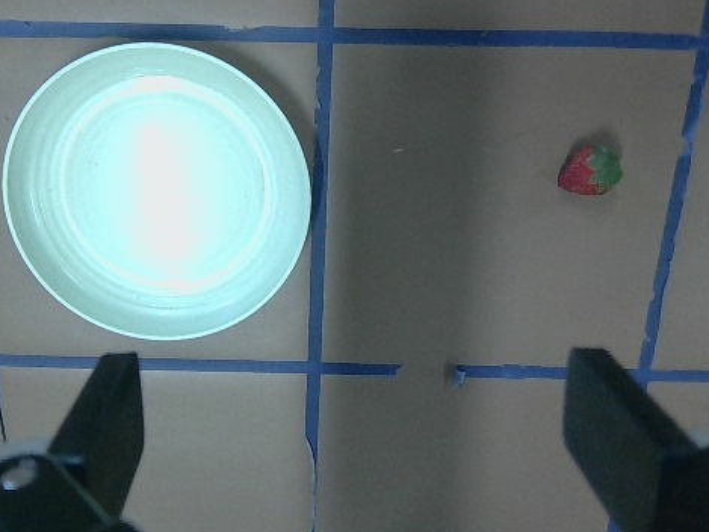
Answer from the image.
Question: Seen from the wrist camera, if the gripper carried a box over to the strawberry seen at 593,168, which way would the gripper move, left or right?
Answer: right

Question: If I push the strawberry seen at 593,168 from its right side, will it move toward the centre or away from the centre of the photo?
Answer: toward the centre

